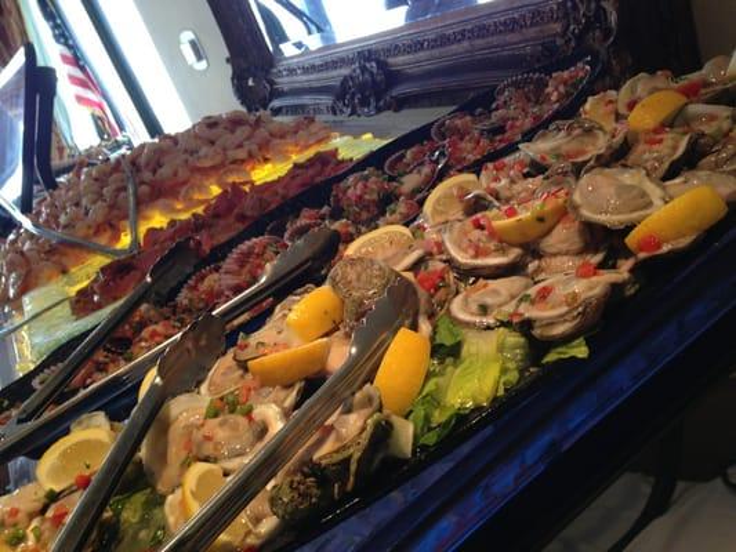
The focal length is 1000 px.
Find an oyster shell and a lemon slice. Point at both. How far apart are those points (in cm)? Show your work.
Oyster shell: pixel (565, 304), depth ≈ 63.6 cm
Lemon slice: pixel (680, 218), depth ≈ 65.8 cm
Offset across the image ≈ 9.7 cm
Depth offset = 65.8 - 63.6 = 2.2 cm
Distance = √(offset across the image² + depth offset²) = √(9.7² + 2.2²) = 9.9 cm
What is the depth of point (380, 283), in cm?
73.6
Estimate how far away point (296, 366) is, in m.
0.711
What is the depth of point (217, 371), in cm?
77.4
